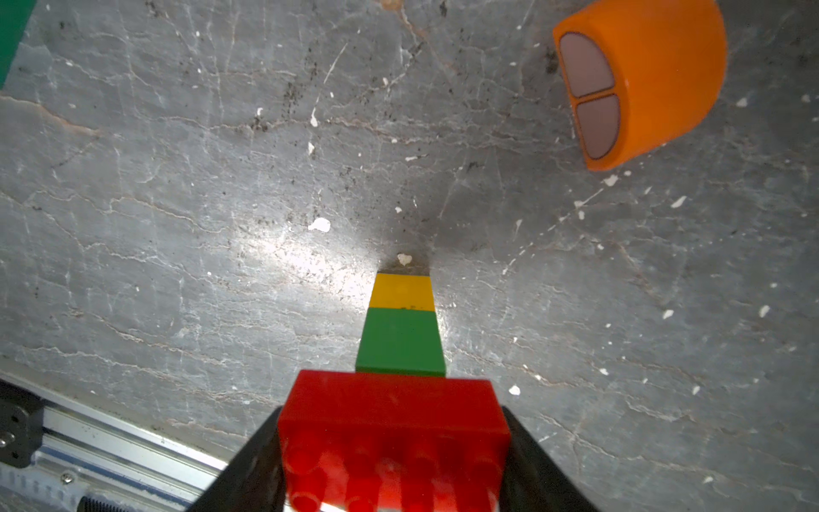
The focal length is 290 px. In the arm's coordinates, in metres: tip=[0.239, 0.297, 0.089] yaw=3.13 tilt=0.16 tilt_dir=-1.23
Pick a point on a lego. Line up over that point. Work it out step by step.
Lego: at (388, 441)
Spot straight below the gripper: (396, 420)
Gap right in the picture ≈ -0.001 m
Gap up in the picture ≈ 0.009 m (as if seen from straight overhead; perspective puts the point's pixel below the landing spot)
Picture right, in the arm's axes = (cos(yaw), sin(yaw)) = (cos(3.13), sin(3.13)) = (-1.000, 0.012)
Picture up, in the arm's axes = (-sin(yaw), cos(yaw)) = (-0.012, -1.000)
Move = gap right · picture right + gap up · picture up = -0.001 · (-1.000, 0.012) + 0.009 · (-0.012, -1.000) = (0.001, -0.009) m
Goal = tip + move = (0.239, 0.297) + (0.001, -0.009) = (0.240, 0.288) m
Length of the move = √(0.001² + (-0.009)²) = 0.009 m
Already lined up (within 0.02 m)? 0.009 < 0.02, so yes
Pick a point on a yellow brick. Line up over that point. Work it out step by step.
Yellow brick: at (399, 292)
Spot straight below the gripper: (396, 420)
Gap right in the picture ≈ -0.002 m
Gap up in the picture ≈ 0.016 m
Picture right, in the arm's axes = (cos(yaw), sin(yaw)) = (cos(3.13), sin(3.13)) = (-1.000, 0.012)
Picture up, in the arm's axes = (-sin(yaw), cos(yaw)) = (-0.012, -1.000)
Move = gap right · picture right + gap up · picture up = -0.002 · (-1.000, 0.012) + 0.016 · (-0.012, -1.000) = (0.002, -0.016) m
Goal = tip + move = (0.239, 0.297) + (0.002, -0.016) = (0.241, 0.281) m
Length of the move = √(0.002² + (-0.016)²) = 0.016 m
Already lined up (within 0.02 m)? 0.016 < 0.02, so yes
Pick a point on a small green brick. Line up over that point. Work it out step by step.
Small green brick: at (399, 347)
Spot straight below the gripper: (396, 420)
Gap right in the picture ≈ 0.000 m
Gap up in the picture ≈ 0.013 m
Picture right, in the arm's axes = (cos(yaw), sin(yaw)) = (cos(3.13), sin(3.13)) = (-1.000, 0.012)
Picture up, in the arm's axes = (-sin(yaw), cos(yaw)) = (-0.012, -1.000)
Move = gap right · picture right + gap up · picture up = 0.000 · (-1.000, 0.012) + 0.013 · (-0.012, -1.000) = (0.000, -0.013) m
Goal = tip + move = (0.239, 0.297) + (0.000, -0.013) = (0.239, 0.284) m
Length of the move = √(0.000² + (-0.013)²) = 0.013 m
Already lined up (within 0.02 m)? 0.013 < 0.02, so yes
